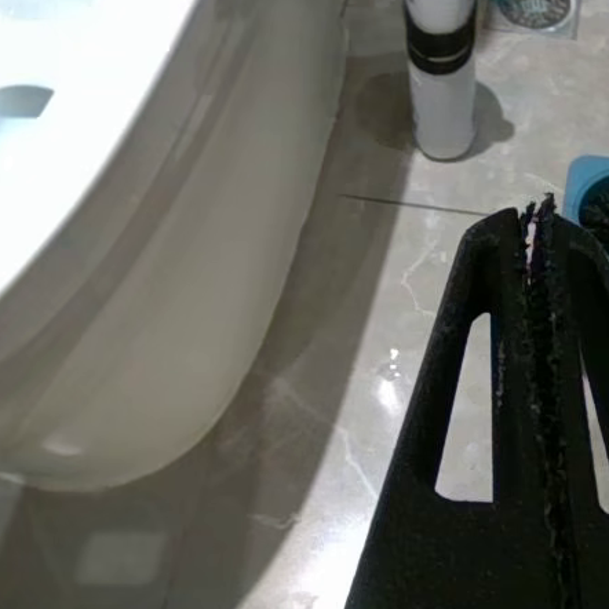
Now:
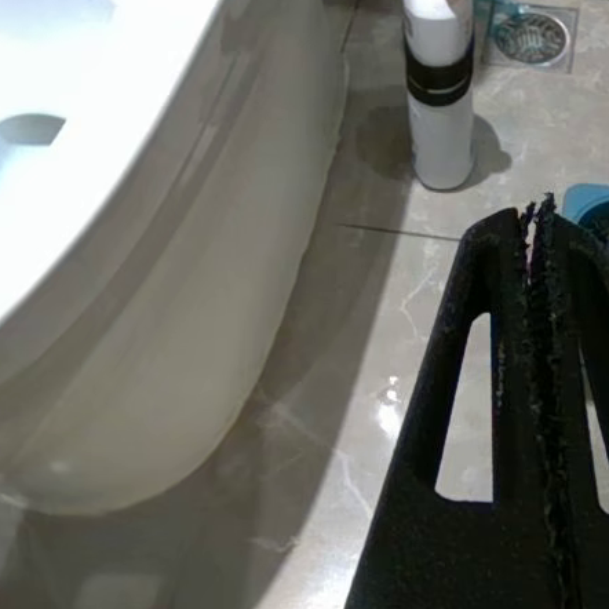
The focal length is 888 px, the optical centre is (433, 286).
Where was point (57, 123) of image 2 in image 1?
[45, 94]
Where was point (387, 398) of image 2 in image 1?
[389, 373]
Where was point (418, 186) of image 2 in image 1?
[419, 156]
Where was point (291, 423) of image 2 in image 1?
[291, 398]
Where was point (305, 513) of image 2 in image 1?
[305, 489]
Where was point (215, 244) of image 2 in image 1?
[211, 218]
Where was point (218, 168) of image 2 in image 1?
[212, 143]
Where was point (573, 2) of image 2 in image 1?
out of view
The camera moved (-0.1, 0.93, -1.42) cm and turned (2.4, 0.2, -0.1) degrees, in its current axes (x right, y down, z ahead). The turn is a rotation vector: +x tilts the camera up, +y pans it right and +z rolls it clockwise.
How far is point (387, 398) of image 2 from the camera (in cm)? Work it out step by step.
In image 1: (389, 373)
Lens distortion: small
Without the rotation = (389, 373) rotated by (-2.4, -0.2, 0.1) degrees = (385, 411)
Disparity in y = 411 − 398 = 13 px
Pixels from centre = 411 − 286 = 125 px
Depth = (focal length × move down − pixels from centre × move ahead) ÷ disparity = (888 × 0.93 − 125 × (-1.42)) ÷ 13 = (825.84 − (-177.5)) ÷ 13 = 1003.34 ÷ 13 = 77.2 cm
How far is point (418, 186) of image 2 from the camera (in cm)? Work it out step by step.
In image 1: (419, 156)
Lens distortion: small
Without the rotation = (419, 156) rotated by (-2.4, -0.2, 0.1) degrees = (416, 194)
Disparity in y = 194 − 186 = 8 px, too small to triangulate
Depth ≈ 90.6 cm
